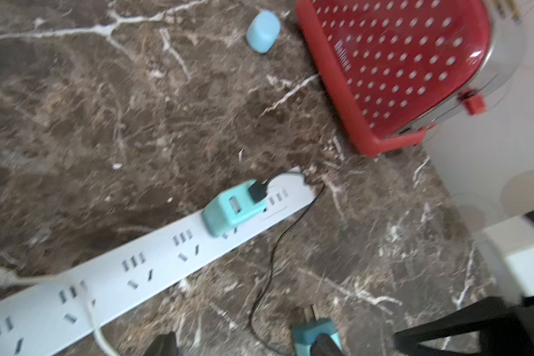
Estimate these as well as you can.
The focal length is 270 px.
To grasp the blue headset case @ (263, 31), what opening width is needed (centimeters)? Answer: roughly 4.0 cm
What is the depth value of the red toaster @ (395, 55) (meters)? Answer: roughly 0.334 m
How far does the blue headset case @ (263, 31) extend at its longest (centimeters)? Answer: roughly 5.7 cm
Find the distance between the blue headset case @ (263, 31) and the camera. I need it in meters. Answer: roughly 0.369 m
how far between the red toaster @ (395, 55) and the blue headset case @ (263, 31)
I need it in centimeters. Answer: roughly 17.4 cm
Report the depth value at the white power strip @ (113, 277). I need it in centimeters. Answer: roughly 19.4 cm
